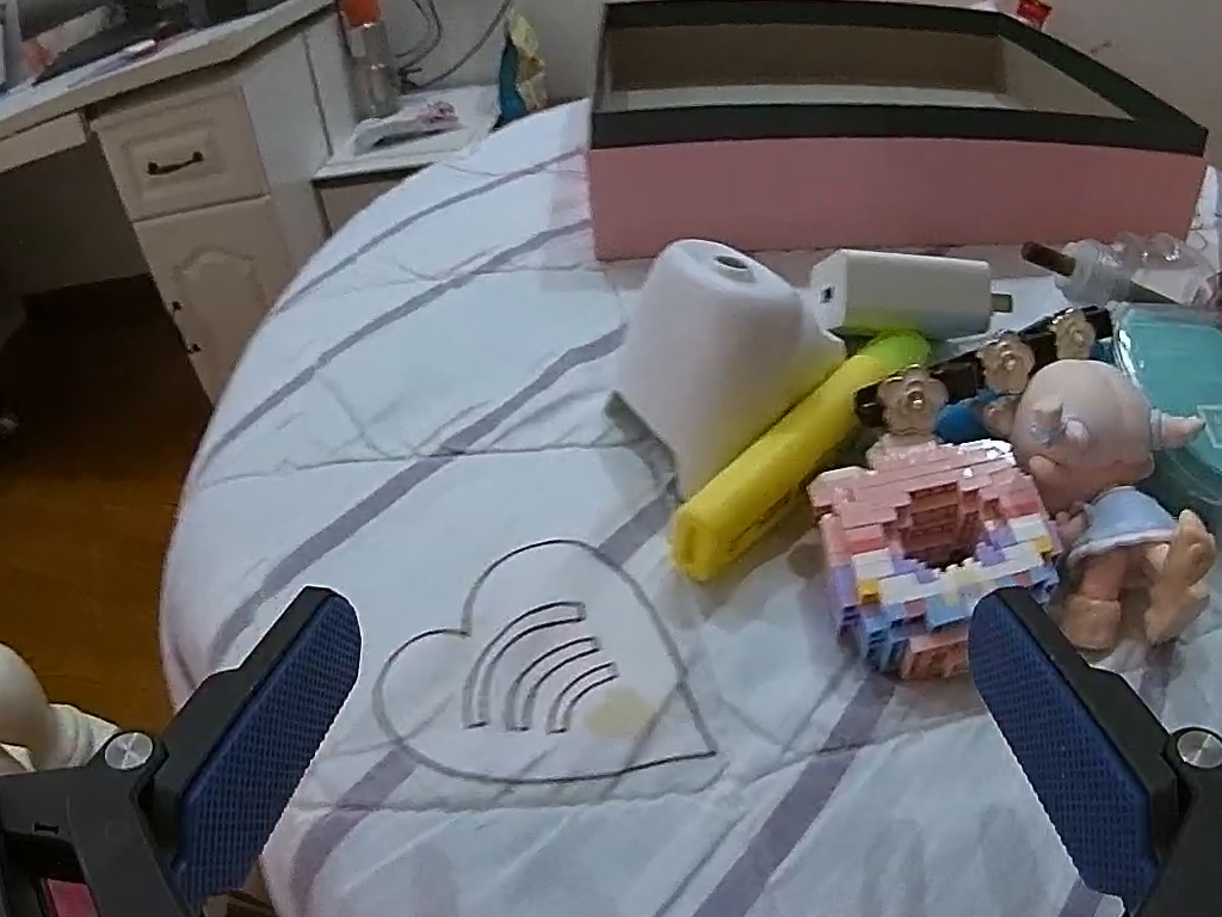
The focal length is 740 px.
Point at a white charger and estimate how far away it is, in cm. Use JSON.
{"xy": [901, 294], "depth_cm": 20.5}
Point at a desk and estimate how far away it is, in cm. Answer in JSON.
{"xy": [116, 97], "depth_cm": 84.5}
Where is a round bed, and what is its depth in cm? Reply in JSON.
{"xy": [462, 788], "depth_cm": 12.2}
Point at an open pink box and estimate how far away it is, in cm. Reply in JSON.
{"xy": [892, 190], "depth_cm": 26.7}
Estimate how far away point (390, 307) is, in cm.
25.5
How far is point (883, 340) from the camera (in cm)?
20.0
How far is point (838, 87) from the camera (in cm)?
43.3
